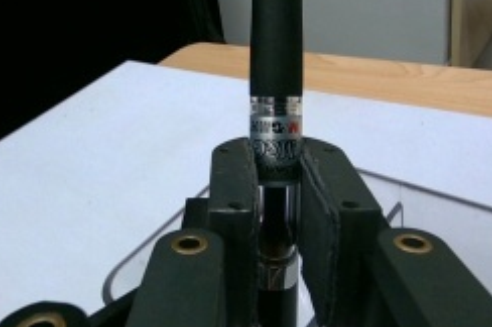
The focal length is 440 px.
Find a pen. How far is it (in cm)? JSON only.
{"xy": [281, 83], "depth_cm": 9.9}
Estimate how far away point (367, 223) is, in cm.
7.6
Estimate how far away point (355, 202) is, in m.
0.078
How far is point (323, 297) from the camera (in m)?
0.081
